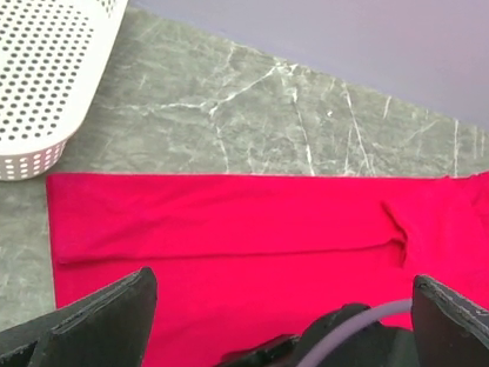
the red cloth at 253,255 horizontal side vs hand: Left.
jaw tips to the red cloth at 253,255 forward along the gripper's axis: 0.23 meters.
